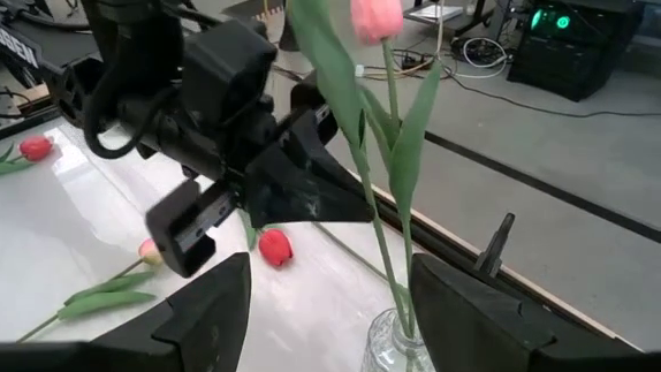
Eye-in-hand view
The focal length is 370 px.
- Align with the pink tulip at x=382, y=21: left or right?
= right
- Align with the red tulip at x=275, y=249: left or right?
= left
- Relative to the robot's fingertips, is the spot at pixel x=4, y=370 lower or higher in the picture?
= lower
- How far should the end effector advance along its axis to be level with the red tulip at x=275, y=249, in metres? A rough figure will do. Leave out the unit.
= 0.30
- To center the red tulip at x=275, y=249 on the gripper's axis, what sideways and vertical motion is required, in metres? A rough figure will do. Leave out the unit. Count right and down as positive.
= -0.04, 0.14
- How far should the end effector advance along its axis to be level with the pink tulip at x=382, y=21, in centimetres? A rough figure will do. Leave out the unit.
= 15
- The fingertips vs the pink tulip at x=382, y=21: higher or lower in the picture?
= lower
